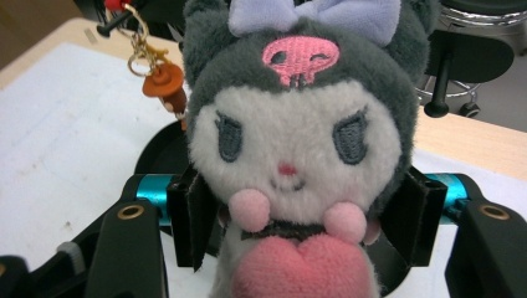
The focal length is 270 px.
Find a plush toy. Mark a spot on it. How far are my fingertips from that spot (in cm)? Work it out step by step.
Where the fingertips would meet: pixel (284, 164), depth ~ 11.2 cm
Plush toy: pixel (305, 71), depth ~ 5.5 cm
Ahead = object depth - fingertip depth = 5.5 - 11.2 = -5.7 cm
Right of the fingertips ~ 0.0 cm
Down from the fingertips ~ -2.2 cm
Distance = sqrt(ahead**2 + right**2 + down**2) = sqrt((-5.7)**2 + 0.0**2 + (-2.2)**2) = 6.1 cm
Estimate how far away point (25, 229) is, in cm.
31.1
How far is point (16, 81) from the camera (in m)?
0.46
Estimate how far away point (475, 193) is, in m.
0.07
